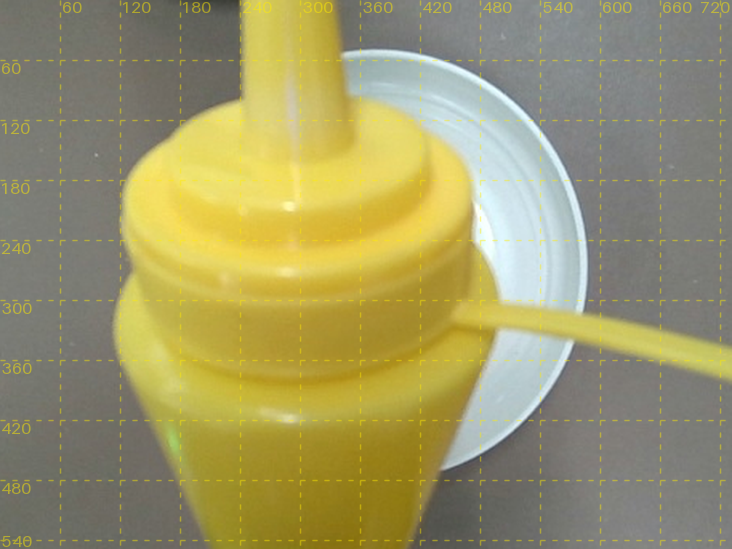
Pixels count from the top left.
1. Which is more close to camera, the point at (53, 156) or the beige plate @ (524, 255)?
The beige plate @ (524, 255)
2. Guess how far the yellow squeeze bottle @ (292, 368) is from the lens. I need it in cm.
6.4 cm
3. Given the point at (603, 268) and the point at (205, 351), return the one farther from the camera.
The point at (603, 268)
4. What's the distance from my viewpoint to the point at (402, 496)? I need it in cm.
7.5 cm
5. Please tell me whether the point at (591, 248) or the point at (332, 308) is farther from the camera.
The point at (591, 248)
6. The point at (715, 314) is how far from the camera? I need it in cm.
27.8 cm
